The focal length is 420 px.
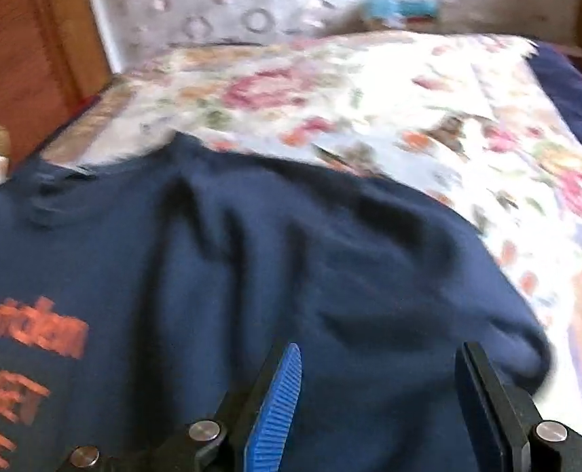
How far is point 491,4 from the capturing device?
1.482 meters

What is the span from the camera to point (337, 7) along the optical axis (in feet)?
5.511

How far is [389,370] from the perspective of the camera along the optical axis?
0.153 m

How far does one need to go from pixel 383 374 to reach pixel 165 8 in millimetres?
2147

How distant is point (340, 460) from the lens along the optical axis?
0.135 meters

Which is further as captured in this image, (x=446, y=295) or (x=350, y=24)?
(x=350, y=24)

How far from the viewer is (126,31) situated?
6.380ft

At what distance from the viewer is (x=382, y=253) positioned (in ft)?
0.639

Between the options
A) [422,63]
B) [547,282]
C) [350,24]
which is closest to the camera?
[547,282]

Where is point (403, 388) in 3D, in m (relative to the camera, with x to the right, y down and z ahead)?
(0.040, 0.057, 0.147)

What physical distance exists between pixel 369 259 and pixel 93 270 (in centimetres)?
17.3

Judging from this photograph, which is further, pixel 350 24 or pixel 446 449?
pixel 350 24

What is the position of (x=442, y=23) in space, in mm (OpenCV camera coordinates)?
(602, -919, 1569)

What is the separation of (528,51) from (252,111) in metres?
0.732

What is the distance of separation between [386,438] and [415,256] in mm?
85

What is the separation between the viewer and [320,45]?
3.827ft

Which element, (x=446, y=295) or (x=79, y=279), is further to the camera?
(x=79, y=279)

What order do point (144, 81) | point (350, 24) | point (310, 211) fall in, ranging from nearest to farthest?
point (310, 211), point (144, 81), point (350, 24)

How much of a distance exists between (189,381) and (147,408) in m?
0.025

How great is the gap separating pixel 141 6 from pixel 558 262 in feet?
7.026

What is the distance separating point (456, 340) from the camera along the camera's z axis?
0.152 meters

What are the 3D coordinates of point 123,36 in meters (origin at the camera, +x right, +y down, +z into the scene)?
(-0.937, -1.038, 1.968)

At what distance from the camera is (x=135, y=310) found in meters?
0.214
